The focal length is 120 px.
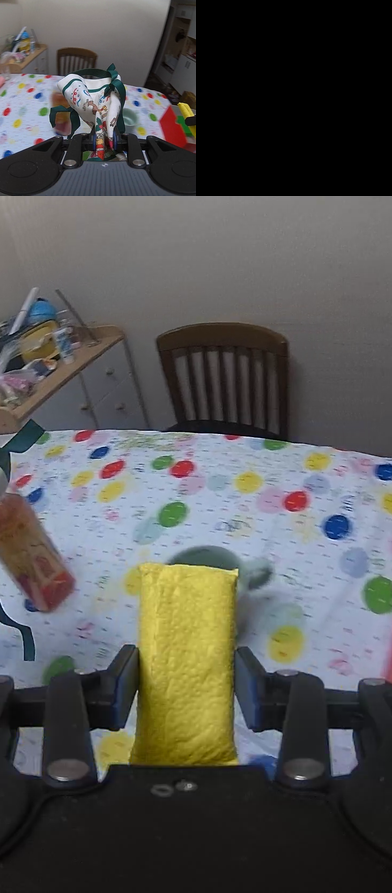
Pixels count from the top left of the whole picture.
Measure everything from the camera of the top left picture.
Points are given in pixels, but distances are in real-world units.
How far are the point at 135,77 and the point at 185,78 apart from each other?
134.6 cm

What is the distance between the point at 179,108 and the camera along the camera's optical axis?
0.20m

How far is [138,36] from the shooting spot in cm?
109.8

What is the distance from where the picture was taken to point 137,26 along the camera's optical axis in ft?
3.38

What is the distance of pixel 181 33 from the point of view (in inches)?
80.75

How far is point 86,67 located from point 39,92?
781mm

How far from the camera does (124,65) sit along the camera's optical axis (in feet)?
4.29

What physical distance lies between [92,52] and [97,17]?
370mm

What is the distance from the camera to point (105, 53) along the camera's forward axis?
121.0 cm

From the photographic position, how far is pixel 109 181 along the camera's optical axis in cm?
4.3

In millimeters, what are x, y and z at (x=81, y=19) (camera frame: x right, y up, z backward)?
(-173, 781, -964)

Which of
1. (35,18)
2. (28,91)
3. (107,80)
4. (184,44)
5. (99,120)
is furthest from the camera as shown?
(184,44)

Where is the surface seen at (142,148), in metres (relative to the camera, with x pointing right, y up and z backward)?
(0.037, -0.043, -0.087)

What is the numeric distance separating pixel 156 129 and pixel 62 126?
37.9cm

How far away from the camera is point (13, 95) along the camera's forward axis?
0.46m

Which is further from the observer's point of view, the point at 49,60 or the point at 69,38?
the point at 49,60
